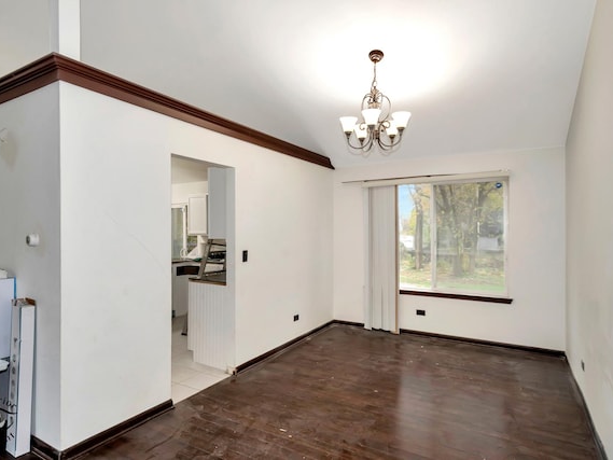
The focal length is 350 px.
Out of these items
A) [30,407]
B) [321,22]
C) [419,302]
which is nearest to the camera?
[30,407]

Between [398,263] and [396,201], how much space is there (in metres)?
0.84

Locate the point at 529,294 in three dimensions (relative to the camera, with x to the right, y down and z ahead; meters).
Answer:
(2.60, 0.75, 4.17)

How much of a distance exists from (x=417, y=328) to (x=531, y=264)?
159 cm

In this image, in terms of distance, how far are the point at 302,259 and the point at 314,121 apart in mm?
1733

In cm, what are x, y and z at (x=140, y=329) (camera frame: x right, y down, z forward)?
(-125, 75, 265)

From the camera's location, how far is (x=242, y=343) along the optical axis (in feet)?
11.9

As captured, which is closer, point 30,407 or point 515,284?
point 30,407

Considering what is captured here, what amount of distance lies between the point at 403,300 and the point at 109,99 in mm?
4098

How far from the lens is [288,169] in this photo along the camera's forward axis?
171 inches

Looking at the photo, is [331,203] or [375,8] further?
[331,203]

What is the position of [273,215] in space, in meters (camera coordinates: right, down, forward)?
(-0.39, -0.16, 4.09)

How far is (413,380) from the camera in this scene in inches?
133

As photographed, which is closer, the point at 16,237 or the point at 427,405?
the point at 16,237

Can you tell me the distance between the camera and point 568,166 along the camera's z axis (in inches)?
148

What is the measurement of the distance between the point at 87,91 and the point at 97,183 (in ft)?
2.00

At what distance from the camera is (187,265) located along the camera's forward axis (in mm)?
5865

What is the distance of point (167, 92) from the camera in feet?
10.3

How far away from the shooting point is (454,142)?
4.31 metres

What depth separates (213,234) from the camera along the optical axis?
377 cm

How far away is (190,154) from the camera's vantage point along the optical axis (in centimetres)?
308

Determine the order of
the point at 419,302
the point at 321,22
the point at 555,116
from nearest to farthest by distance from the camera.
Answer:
1. the point at 321,22
2. the point at 555,116
3. the point at 419,302

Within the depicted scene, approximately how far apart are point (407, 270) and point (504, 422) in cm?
247
